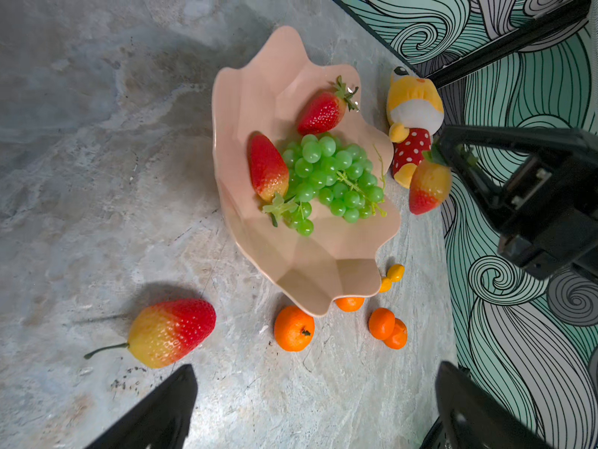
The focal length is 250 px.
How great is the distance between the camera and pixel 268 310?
0.855 ft

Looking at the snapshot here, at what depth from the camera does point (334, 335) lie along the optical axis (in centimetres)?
31.9

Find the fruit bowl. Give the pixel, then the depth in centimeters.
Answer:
(313,272), 26.0 centimeters

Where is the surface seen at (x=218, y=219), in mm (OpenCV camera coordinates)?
(-73, -3, 237)

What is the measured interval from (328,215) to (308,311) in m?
0.14

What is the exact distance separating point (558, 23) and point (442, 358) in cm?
69.3

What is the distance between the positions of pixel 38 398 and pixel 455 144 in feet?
1.02

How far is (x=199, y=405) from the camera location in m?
0.21

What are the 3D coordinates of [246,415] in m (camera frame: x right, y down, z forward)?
(-0.048, 0.166, 0.234)

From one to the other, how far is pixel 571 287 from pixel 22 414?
0.81 m

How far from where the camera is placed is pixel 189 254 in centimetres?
21.9

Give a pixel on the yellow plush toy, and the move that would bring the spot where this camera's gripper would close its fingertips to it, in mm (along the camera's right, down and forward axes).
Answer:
(416, 109), offset (191, -233, 319)

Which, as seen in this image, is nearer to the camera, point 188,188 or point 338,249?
point 188,188

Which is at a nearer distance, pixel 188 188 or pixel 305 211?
pixel 188 188

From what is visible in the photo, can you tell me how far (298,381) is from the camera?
10.82 inches

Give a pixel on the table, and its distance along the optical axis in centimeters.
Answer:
[61, 155], 17.6 centimeters

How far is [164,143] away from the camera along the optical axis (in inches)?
8.50

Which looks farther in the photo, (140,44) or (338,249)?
(338,249)

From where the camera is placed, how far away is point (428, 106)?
411 mm

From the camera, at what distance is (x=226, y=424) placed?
221mm
